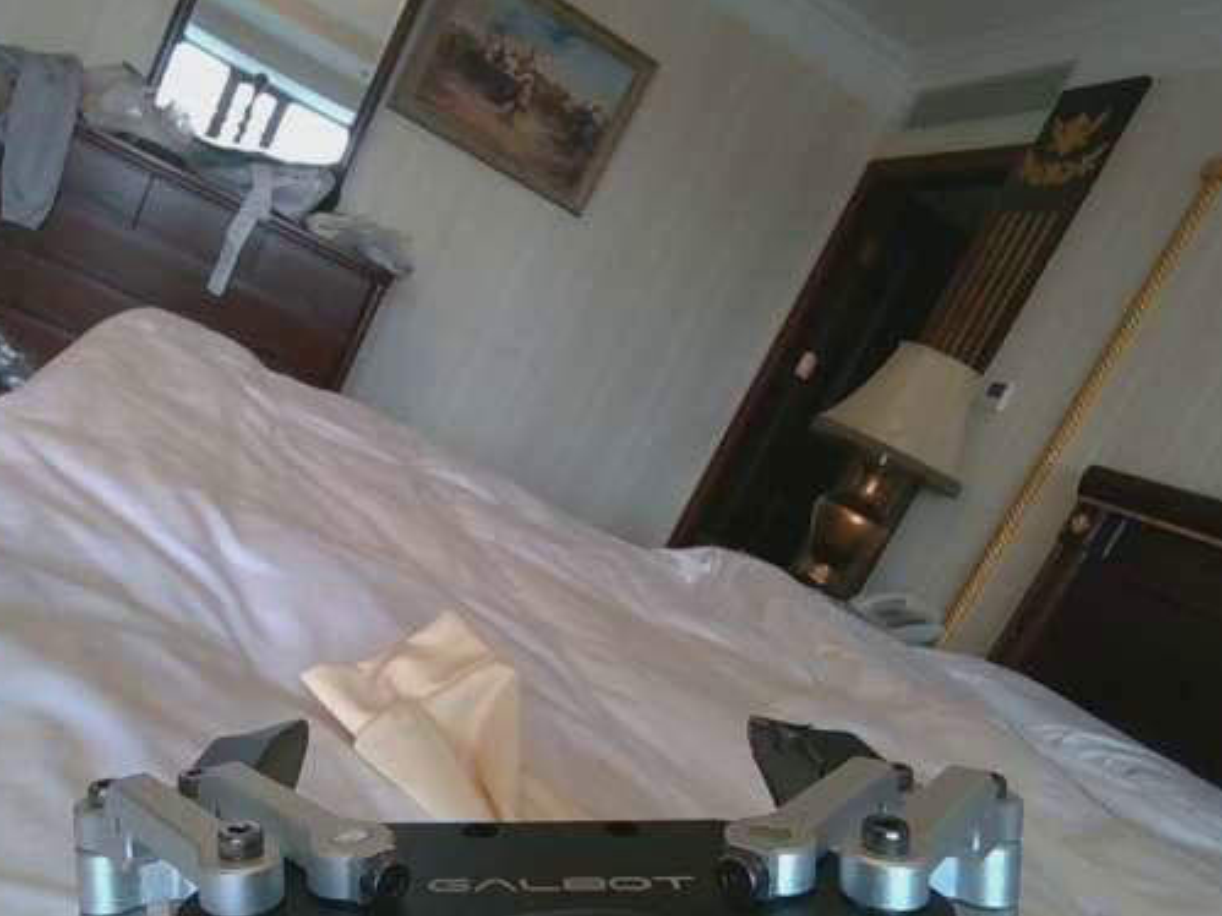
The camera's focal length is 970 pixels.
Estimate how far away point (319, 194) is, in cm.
302.8
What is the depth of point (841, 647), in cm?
140.6
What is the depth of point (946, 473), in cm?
255.4
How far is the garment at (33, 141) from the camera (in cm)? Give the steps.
Physical span ≈ 49.0 cm
Opposite edges: (33, 52), (33, 229)
Span in the image = 229 − 52 = 177 px
Distance = focal length × physical span ÷ span in the image = 970 × 49.0 ÷ 177 = 268.5 cm
